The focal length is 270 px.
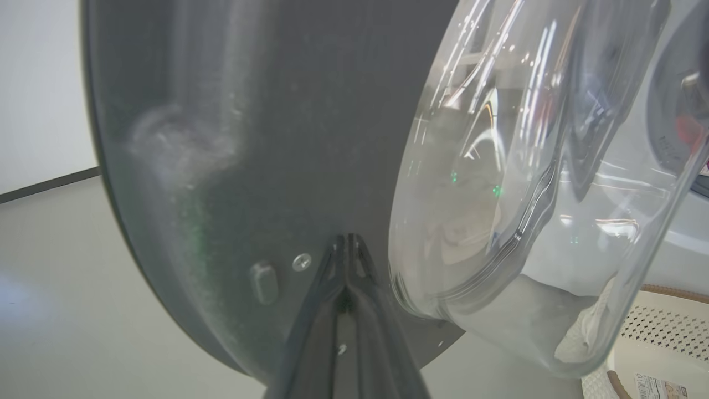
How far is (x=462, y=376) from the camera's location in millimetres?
460

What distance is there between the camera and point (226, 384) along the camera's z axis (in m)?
0.469
